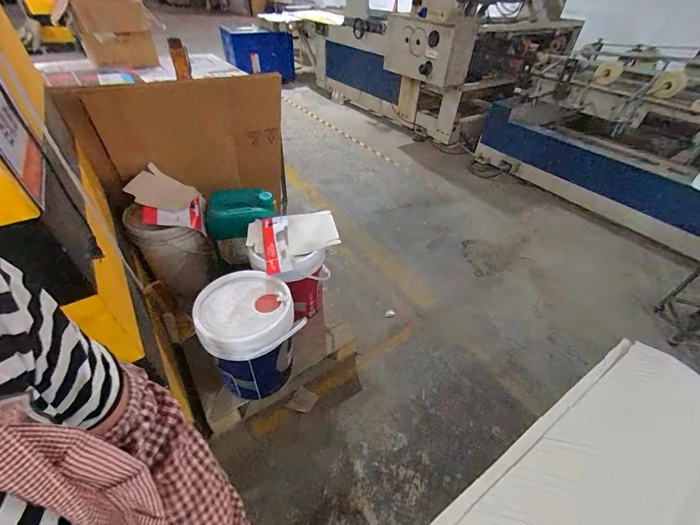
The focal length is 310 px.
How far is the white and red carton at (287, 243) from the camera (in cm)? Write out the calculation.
Endpoints: (246, 245), (336, 227)
Actual span: about 36.7 cm
Span in the image = sqrt((336 - 246)^2 + (245 - 227)^2) = 92 px
Distance = focal length * actual span / span in the image = 310 * 36.7 / 92 = 123.7 cm
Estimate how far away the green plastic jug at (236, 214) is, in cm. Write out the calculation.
Endpoints: (205, 214), (276, 214)
Actual span: about 31.5 cm
Span in the image = 276 - 205 = 71 px
Distance = focal length * actual span / span in the image = 310 * 31.5 / 71 = 137.5 cm
